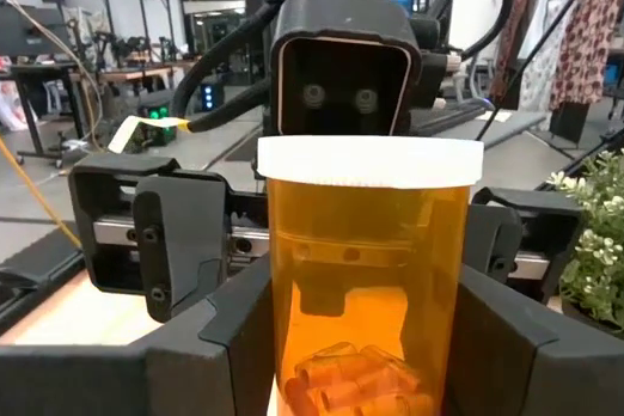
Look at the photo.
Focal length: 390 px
how far away is the white cap @ (x=401, y=163) from the camera in this shot
Use cm. No need to be exact.
Answer:
7cm
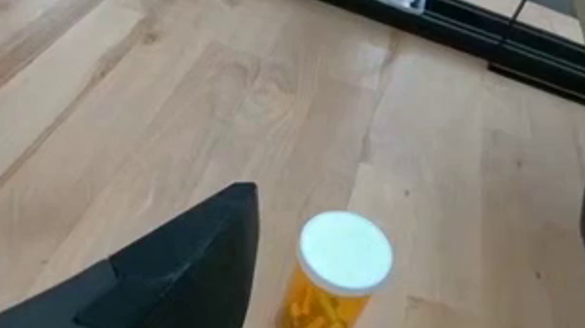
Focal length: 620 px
how far away is the white cap @ (x=346, y=256) from the camera in this shot
Use cm. No need to be exact.
Answer:
28cm
